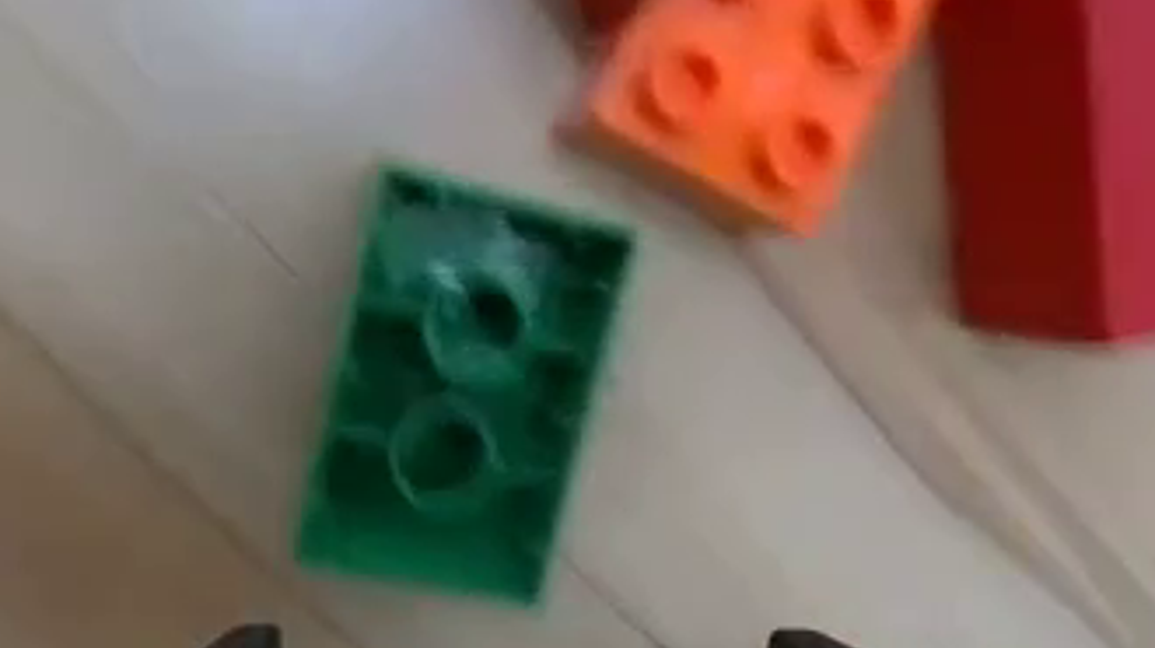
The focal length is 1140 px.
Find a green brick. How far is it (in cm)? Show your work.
Position in the image: (467, 383)
Opposite edges: (408, 582), (509, 199)
Apparent size = sqrt((509 - 408)^2 + (582 - 199)^2) = 396 px
Real size: about 4.7 cm
Depth = focal length * real size / apparent size = 1140 * 4.7 / 396 = 13.5 cm
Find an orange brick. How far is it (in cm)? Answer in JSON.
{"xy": [803, 22], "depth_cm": 13.2}
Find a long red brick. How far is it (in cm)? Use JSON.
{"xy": [1125, 85], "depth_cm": 13.2}
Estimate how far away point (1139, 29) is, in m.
0.131
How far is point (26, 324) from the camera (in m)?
0.148
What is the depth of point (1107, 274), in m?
0.136
